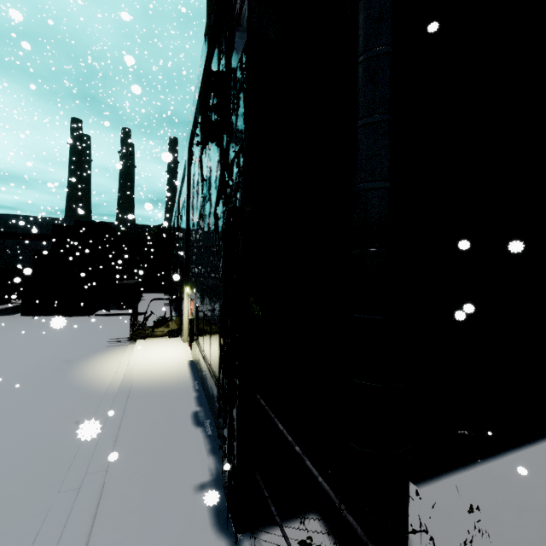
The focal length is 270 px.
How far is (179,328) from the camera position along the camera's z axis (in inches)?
595

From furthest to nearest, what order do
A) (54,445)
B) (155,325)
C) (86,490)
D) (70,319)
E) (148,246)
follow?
(148,246)
(70,319)
(155,325)
(54,445)
(86,490)

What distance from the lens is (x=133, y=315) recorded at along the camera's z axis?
14430 millimetres

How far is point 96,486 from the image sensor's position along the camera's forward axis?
14.8 ft

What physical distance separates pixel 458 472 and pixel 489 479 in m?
0.50

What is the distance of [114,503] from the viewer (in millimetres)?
4242

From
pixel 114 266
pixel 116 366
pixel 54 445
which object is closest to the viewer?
pixel 54 445

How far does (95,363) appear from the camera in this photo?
37.1 ft

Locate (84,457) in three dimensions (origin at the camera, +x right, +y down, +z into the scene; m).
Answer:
(-3.82, 3.75, 5.54)

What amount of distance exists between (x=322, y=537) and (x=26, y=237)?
49.5 meters

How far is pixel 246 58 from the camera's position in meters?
3.70

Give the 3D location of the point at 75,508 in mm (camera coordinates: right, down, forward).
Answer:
(-2976, 3541, 4113)

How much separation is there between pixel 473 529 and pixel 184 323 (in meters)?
12.5

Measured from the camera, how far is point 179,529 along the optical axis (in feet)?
12.6

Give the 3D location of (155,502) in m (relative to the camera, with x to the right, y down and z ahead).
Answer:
(-1.84, 3.60, 4.29)

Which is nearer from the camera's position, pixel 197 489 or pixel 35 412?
pixel 197 489

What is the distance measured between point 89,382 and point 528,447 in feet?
41.2

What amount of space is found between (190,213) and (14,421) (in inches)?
393

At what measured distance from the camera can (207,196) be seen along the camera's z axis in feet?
27.7

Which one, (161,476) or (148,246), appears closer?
(161,476)

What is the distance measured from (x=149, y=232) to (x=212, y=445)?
43.2 meters

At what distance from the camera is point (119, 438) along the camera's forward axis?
231 inches

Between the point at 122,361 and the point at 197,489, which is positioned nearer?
the point at 197,489
